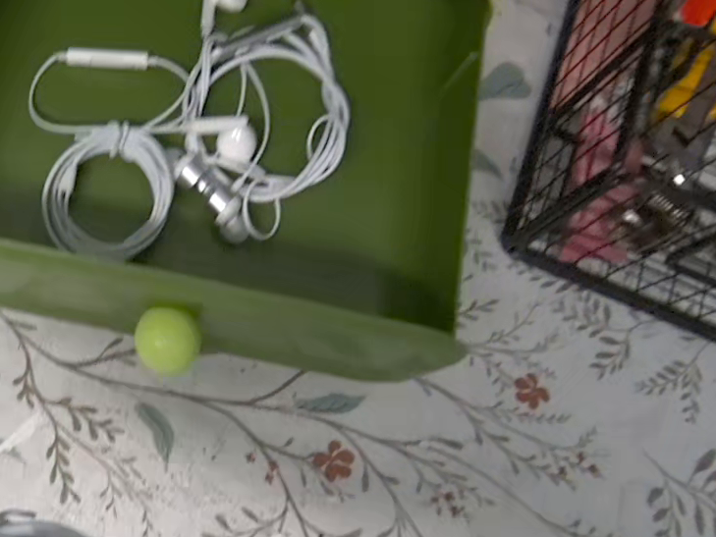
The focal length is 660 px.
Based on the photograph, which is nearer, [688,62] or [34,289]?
[34,289]

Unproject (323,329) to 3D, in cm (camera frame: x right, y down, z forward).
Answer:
(-1.2, 1.8, 21.7)

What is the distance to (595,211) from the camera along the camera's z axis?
0.311 meters

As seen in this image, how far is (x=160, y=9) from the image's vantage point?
0.974 feet

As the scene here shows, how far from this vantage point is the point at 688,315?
34.2cm

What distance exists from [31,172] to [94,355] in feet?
0.251

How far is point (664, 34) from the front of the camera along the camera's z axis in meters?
0.286

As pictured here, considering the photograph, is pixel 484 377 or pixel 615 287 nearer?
pixel 484 377

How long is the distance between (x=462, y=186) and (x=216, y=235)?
9.5cm

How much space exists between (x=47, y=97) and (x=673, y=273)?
284mm

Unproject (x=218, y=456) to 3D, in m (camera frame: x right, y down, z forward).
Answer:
(-0.056, 0.070, 0.258)

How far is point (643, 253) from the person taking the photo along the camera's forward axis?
310 millimetres

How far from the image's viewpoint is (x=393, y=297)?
0.958 feet

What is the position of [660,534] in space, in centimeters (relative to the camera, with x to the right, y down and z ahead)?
(12.0, 10.6, 31.2)

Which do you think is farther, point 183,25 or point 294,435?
point 183,25

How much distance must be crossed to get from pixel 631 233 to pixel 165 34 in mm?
207

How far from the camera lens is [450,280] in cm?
26.0

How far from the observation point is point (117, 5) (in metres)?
0.290

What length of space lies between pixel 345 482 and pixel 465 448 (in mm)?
54

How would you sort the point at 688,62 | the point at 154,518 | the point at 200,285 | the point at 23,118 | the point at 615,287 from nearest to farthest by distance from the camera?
1. the point at 200,285
2. the point at 154,518
3. the point at 23,118
4. the point at 615,287
5. the point at 688,62

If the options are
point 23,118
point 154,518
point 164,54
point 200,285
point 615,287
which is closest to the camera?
point 200,285

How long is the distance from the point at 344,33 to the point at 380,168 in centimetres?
6.1

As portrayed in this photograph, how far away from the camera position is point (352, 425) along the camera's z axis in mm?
281
